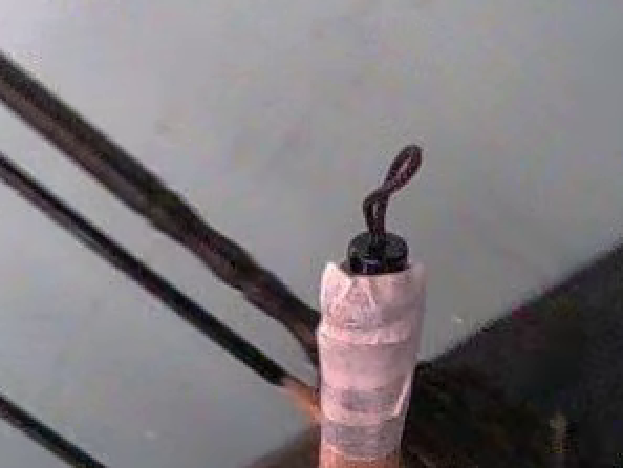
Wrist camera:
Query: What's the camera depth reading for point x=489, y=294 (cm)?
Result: 48.2
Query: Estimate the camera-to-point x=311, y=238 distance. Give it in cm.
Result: 49.2
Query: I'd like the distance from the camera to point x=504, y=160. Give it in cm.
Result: 42.5
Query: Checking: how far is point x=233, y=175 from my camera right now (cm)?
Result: 47.7
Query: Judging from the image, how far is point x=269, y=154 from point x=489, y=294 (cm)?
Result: 15.2
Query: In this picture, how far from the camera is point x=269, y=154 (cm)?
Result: 46.1
